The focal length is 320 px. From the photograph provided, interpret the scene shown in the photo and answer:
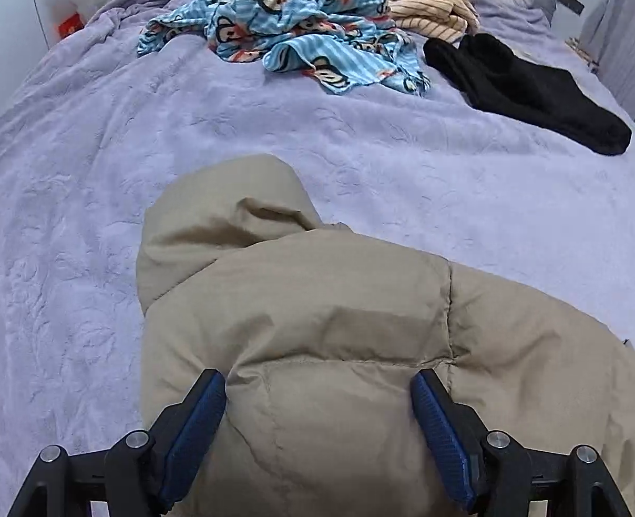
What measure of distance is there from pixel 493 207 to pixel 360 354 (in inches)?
10.81

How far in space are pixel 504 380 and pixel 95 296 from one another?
26.3cm

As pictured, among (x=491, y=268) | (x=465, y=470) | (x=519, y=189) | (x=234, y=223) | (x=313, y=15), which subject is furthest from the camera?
(x=313, y=15)

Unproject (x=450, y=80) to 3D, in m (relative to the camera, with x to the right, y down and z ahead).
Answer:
(0.223, -0.310, 0.465)

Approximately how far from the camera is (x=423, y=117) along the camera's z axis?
335 mm

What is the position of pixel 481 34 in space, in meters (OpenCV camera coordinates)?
(0.278, -0.396, 0.411)

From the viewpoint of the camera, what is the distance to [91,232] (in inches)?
9.36

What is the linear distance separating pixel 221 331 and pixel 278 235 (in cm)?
4.3

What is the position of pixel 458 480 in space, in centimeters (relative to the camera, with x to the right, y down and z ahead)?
(3.4, 5.2, 5.9)

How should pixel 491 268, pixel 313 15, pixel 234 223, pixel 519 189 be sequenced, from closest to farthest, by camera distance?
pixel 234 223
pixel 491 268
pixel 519 189
pixel 313 15

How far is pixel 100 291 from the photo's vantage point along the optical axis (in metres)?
0.211

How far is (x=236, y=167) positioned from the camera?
0.475 feet

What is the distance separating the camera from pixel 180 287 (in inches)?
4.78

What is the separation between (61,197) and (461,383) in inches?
13.97

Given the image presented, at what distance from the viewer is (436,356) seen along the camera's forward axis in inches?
3.98

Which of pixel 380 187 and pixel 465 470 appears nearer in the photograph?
pixel 465 470

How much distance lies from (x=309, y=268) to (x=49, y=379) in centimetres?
22.0

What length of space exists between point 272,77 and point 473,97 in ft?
0.940

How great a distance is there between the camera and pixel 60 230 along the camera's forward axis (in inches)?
9.04

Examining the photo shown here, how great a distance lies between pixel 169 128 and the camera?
322mm

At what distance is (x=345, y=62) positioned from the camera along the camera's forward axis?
0.379 metres

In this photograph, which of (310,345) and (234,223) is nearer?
(310,345)

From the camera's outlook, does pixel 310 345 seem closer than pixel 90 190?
Yes
